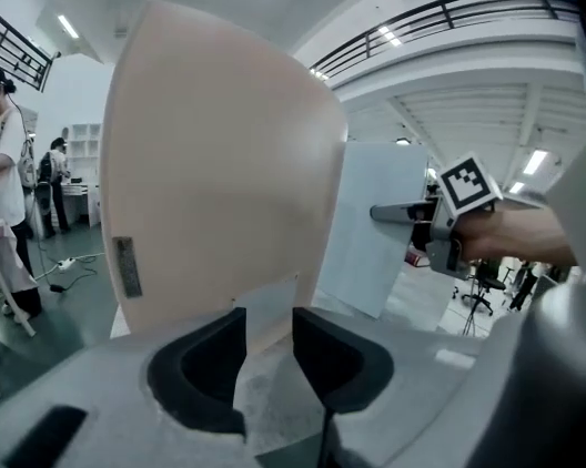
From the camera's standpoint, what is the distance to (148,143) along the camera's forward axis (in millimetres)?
95

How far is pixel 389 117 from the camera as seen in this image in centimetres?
260.0

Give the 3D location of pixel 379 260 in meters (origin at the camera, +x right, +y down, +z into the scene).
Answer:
(0.146, 0.044, 0.273)

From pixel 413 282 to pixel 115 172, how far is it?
2.404 ft

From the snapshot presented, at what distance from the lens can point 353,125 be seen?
132.99 inches

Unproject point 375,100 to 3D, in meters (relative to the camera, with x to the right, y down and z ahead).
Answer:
(1.194, -1.795, 1.826)

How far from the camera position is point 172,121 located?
100 millimetres

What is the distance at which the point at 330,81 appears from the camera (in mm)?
2056

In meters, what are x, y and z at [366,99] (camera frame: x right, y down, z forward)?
(1.076, -1.822, 1.852)

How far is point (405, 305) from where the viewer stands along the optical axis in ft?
1.281

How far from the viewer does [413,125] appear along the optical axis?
241.7 centimetres

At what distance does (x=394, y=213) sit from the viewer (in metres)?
0.238

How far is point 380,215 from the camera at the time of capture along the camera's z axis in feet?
0.847
